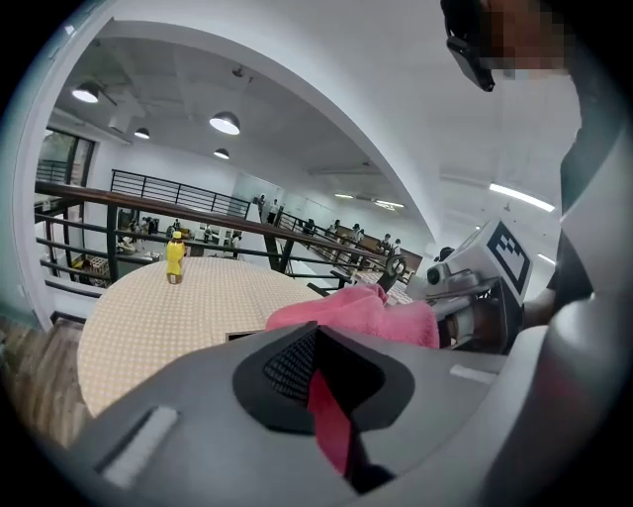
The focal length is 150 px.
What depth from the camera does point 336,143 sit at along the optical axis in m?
3.72

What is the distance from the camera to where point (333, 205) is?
8040 mm

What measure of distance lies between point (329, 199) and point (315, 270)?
14.478ft

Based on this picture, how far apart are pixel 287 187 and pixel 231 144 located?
3102 millimetres

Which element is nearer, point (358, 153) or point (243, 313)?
point (243, 313)

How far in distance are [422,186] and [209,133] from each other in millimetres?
6863

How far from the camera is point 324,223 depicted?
25.778 ft

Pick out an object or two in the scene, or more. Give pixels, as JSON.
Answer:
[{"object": "cloth", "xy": [361, 312]}, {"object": "yellow bottle", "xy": [175, 260]}]

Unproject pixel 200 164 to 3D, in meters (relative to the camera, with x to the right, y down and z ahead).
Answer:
(-4.996, -3.697, 4.888)

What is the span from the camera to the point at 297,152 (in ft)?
16.63

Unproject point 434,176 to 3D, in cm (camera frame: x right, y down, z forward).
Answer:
(329.8, -208.2, 327.6)

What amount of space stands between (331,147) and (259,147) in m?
3.18

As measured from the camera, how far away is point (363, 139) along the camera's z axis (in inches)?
60.02

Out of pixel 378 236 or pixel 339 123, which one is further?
pixel 378 236

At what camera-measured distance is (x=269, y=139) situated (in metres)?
4.46

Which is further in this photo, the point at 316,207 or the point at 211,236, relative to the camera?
the point at 316,207

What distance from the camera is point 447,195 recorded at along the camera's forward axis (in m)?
4.06

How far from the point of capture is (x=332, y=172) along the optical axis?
544.1cm
